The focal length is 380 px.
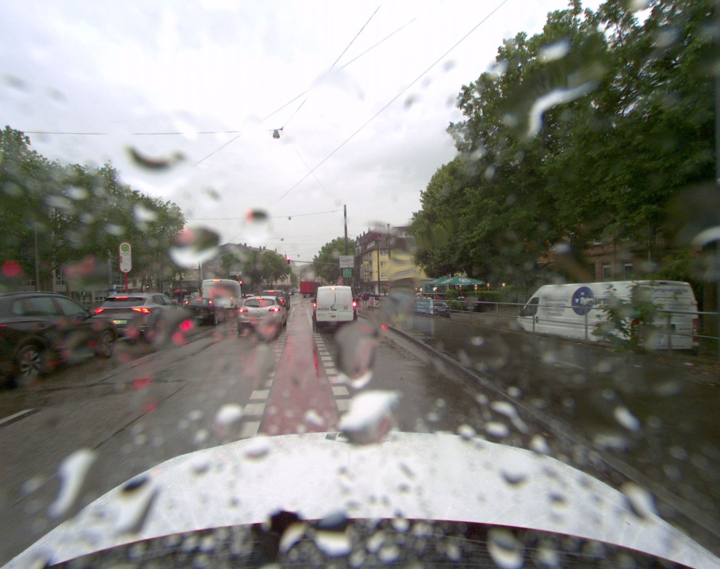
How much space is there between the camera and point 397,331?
1414 cm

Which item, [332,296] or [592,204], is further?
[592,204]

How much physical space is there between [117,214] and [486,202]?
156 ft

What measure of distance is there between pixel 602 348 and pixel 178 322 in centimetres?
1391

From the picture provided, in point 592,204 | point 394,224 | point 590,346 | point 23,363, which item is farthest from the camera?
point 394,224

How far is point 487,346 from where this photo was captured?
9.10m

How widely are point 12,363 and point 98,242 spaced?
48222 mm

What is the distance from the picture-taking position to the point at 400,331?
535 inches

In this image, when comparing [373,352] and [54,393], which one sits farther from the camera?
[373,352]

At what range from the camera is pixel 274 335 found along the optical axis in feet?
46.8

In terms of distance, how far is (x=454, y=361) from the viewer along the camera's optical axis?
7.57 metres

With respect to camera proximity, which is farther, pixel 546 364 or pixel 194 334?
pixel 194 334

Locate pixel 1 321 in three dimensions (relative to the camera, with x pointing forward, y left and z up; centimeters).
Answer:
(600, 581, -60)

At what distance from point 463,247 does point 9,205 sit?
150 ft

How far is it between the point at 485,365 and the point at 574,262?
37.3 meters

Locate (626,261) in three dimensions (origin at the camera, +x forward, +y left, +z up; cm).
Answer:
(3319, -2307, 193)

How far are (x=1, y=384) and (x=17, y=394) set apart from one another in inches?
12.5

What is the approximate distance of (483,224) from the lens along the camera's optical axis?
2023 centimetres

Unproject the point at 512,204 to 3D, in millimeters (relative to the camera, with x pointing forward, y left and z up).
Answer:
(22296, -8897, 4609)

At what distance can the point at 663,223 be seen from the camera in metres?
12.9

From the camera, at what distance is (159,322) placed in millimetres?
12177

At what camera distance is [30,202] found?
39.7 m

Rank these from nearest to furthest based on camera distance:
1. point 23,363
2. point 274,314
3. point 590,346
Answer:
point 23,363 → point 590,346 → point 274,314
